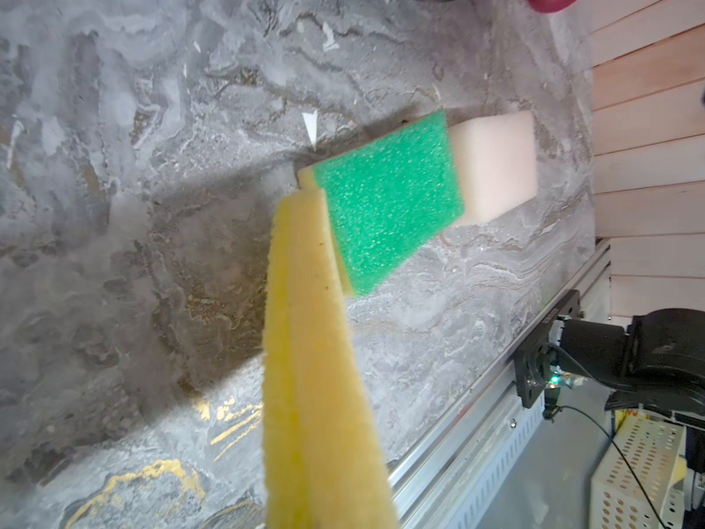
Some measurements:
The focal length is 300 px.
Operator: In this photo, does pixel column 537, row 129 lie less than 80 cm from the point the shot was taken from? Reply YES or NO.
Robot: YES
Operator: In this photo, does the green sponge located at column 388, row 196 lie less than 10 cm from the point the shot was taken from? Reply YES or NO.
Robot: NO
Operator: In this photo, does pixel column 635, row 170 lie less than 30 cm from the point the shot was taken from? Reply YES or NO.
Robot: NO
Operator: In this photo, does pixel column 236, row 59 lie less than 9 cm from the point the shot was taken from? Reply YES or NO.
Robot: NO
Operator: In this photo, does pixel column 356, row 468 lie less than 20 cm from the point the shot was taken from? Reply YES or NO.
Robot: YES
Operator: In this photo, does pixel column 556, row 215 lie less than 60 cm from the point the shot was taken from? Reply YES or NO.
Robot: YES
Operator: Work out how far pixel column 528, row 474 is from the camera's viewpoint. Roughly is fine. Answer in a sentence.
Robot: It's about 39 cm away.
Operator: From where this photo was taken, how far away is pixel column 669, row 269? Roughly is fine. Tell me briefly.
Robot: About 57 cm from the camera.
